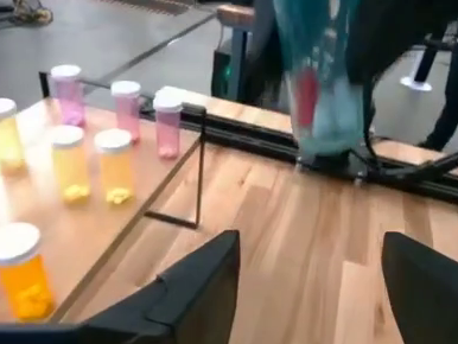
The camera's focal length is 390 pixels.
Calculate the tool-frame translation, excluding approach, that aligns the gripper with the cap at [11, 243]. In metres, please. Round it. Aligning the claw with the cap at [11, 243] in the gripper's frame takes 0.16 m to the left and 0.04 m down.
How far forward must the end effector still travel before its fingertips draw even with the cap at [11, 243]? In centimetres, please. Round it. Estimated 8 cm.
